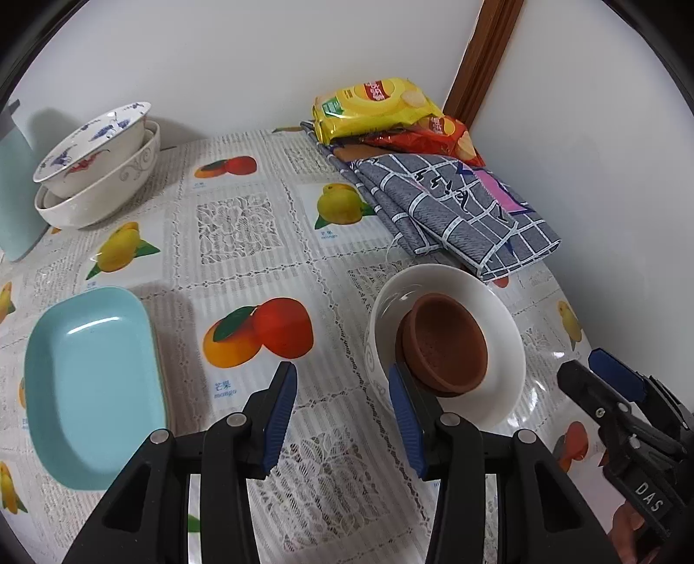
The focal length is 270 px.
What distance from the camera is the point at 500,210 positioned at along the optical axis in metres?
0.306

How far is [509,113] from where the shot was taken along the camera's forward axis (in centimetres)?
36.9

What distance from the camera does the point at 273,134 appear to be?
1.184 ft

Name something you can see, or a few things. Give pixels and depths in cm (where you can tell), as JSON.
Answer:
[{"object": "small brown bowl", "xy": [447, 343], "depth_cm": 17.8}, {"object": "white bowl", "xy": [499, 347], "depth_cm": 17.8}, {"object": "fruit-print tablecloth", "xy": [243, 268], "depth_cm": 22.1}, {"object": "pale blue rectangular dish", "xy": [93, 382]}]

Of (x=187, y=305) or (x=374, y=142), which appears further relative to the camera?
(x=374, y=142)

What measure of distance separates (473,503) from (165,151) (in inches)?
19.42

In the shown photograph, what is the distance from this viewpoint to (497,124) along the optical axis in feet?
1.348

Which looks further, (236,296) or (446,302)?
(236,296)

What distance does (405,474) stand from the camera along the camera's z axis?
0.159 m

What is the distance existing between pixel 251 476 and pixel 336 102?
418mm

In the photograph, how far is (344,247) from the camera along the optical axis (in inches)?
10.08

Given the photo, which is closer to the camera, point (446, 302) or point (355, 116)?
point (446, 302)

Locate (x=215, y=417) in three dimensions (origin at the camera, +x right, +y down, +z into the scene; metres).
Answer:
(-0.087, 0.080, 0.157)

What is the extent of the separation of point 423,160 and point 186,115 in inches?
14.53

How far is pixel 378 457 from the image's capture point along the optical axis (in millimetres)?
165

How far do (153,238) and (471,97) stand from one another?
651 millimetres

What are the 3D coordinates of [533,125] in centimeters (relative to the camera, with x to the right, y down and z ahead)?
(37.6, -34.8, 33.4)

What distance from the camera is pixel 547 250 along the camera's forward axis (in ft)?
0.941
